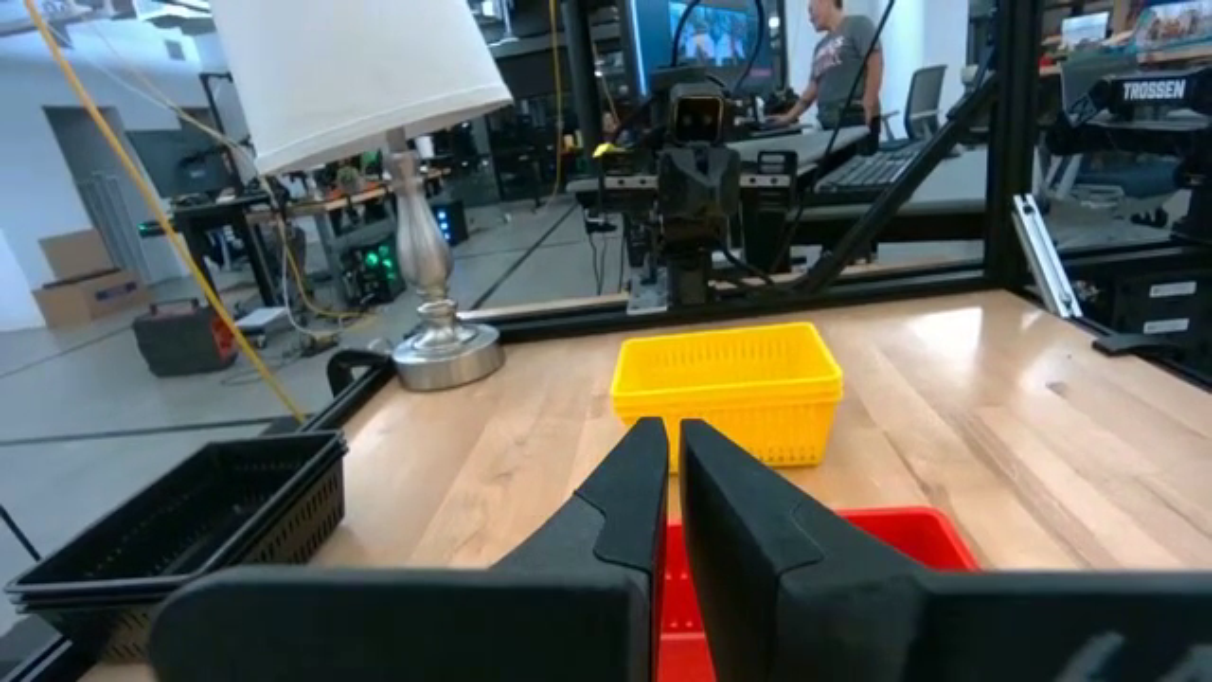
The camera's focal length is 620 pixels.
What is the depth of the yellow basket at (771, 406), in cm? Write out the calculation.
True size ≈ 15.0 cm
Edge pixels: (614, 404), (841, 392)
Size in the image = sqrt((841 - 614)^2 + (404 - 392)^2) = 227 px
Distance = focal length * true size / size in the image = 620 * 15.0 / 227 = 41.0 cm
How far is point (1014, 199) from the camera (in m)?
0.68
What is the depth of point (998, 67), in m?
0.64
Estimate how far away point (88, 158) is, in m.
5.11
